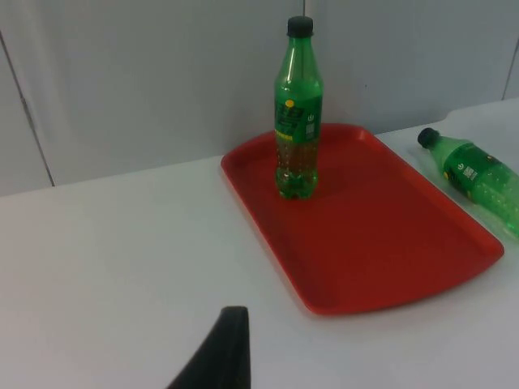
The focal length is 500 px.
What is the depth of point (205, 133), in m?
0.74
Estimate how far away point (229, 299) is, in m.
0.54
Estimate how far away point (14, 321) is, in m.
0.53
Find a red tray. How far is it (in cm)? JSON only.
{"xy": [379, 241], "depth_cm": 61.3}
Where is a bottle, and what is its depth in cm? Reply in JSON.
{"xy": [298, 84], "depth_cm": 57.9}
